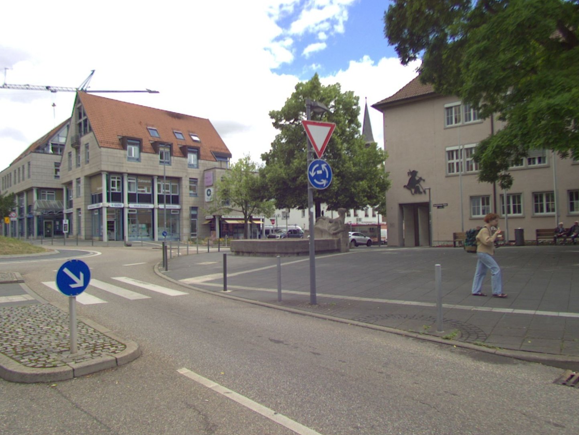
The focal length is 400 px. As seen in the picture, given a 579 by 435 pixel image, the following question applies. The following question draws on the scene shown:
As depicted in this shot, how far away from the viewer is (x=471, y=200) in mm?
30750

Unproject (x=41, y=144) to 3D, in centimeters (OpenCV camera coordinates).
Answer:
(-3727, -1059, 5738)

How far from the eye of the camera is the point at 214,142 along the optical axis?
54059 mm

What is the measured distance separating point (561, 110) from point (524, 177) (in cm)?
2098

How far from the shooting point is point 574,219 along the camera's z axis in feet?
89.4

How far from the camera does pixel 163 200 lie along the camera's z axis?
44.9 m

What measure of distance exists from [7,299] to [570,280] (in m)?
13.0

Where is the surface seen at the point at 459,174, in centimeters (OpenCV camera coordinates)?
(1263, -310, 3123)

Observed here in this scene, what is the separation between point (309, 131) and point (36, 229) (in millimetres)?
53645

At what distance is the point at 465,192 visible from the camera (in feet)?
101

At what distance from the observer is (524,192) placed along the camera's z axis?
2878cm

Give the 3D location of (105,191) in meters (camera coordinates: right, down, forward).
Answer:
(-18.85, -2.58, 39.62)

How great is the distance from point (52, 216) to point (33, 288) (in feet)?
158

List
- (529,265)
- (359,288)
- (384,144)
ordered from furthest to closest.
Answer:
(384,144) → (529,265) → (359,288)

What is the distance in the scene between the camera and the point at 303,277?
12369mm

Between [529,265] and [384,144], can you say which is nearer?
[529,265]

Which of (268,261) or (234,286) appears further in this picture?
(268,261)

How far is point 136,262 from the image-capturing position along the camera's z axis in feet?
65.4

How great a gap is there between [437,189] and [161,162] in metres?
31.2

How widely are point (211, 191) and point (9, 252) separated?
27.5m

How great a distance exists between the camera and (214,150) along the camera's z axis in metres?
52.3

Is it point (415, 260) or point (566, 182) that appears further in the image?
point (566, 182)

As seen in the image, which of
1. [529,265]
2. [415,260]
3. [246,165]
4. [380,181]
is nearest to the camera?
[529,265]
